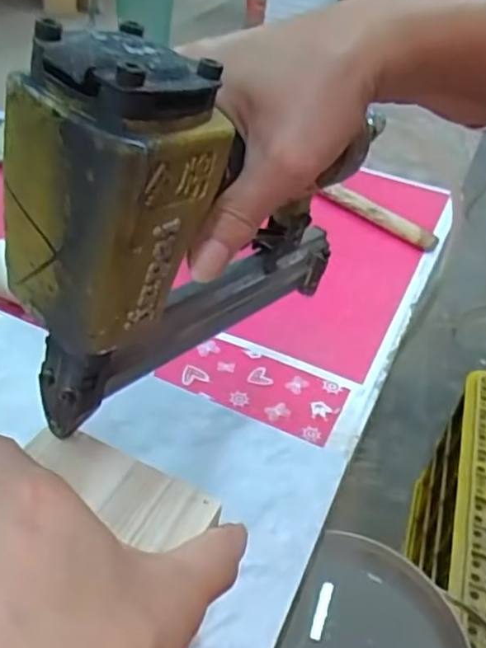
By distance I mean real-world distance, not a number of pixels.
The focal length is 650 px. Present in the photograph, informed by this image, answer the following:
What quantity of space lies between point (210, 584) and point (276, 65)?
7.53 inches

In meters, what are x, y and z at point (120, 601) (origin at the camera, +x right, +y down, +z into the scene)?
(-0.038, 0.085, 0.203)

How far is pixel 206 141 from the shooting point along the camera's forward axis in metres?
0.207

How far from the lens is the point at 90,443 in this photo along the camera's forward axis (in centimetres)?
29.4

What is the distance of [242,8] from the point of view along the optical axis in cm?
143.4

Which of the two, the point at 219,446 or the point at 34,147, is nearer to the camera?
the point at 34,147

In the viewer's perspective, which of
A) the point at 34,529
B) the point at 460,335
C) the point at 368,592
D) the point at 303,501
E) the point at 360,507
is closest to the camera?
the point at 34,529

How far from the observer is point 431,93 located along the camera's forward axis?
283 mm

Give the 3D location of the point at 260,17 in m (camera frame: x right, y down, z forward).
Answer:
(0.034, -0.610, 1.271)

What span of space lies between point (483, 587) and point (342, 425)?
0.480m

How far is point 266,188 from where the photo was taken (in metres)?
0.253

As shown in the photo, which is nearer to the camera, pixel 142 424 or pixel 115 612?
pixel 115 612

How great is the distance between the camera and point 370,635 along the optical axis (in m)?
0.757

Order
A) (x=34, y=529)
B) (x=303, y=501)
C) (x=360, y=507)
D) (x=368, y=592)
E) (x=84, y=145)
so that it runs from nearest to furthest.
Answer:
(x=84, y=145)
(x=34, y=529)
(x=303, y=501)
(x=368, y=592)
(x=360, y=507)

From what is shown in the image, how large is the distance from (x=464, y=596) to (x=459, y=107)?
71.2 cm

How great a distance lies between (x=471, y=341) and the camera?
5.682 feet

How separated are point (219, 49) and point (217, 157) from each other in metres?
0.060

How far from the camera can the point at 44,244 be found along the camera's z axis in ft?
0.704

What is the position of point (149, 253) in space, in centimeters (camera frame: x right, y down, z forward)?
(-3.1, -2.4, 21.6)

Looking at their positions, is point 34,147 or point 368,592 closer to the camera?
point 34,147

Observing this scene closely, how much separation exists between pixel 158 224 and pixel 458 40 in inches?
5.85

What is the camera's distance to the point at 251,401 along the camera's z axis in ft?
1.652

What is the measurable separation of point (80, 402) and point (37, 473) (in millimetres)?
41
